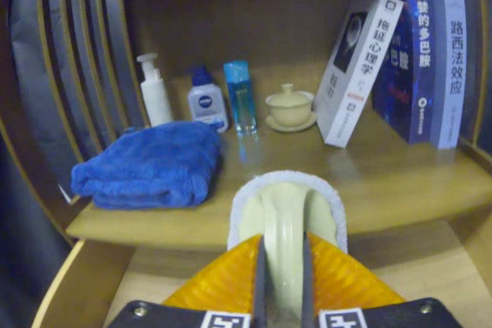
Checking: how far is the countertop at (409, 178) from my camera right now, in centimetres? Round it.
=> Somewhere near 32 centimetres.
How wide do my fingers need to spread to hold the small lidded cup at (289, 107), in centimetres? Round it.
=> roughly 7 centimetres
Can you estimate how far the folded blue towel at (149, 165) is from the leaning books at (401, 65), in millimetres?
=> Straight line: 367 millimetres.
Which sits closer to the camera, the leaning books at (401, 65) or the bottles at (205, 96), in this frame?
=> The leaning books, by the look of it.
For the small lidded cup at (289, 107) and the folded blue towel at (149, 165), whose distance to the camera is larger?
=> Farther: the small lidded cup
